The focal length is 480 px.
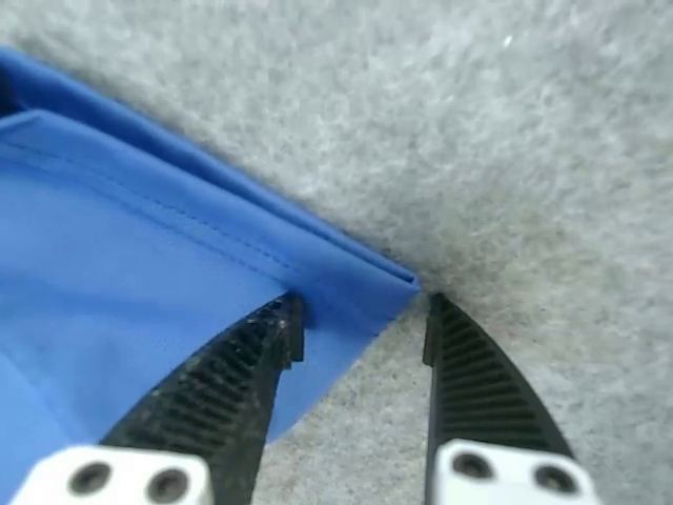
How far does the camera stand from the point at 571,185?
0.099m

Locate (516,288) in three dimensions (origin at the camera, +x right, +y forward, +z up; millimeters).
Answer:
(43, 112, -10)

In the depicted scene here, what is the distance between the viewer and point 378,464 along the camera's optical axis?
15.3 centimetres

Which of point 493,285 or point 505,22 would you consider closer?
point 505,22

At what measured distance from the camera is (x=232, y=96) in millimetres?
94

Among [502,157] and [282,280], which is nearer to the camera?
[502,157]

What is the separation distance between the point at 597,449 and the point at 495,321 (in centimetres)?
5.9

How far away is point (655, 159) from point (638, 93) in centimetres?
1.5

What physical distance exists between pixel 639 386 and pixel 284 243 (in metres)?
0.100

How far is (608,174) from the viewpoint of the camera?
9.8 centimetres

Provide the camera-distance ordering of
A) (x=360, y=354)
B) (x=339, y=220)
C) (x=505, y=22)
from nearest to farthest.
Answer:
(x=505, y=22) < (x=339, y=220) < (x=360, y=354)

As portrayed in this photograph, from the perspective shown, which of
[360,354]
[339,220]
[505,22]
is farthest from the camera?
[360,354]

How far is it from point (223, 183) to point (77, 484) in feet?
0.202

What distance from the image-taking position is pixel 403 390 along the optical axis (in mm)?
135

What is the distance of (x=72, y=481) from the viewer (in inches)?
2.83

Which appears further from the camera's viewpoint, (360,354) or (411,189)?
(360,354)

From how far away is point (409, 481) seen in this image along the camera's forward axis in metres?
0.155

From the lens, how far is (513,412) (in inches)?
3.46

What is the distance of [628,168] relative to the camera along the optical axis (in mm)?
97

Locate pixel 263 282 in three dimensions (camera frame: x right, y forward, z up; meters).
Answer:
(-0.018, 0.125, -0.009)

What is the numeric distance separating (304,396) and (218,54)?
0.319 ft

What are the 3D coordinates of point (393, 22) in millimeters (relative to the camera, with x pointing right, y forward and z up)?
(11, 85, 40)
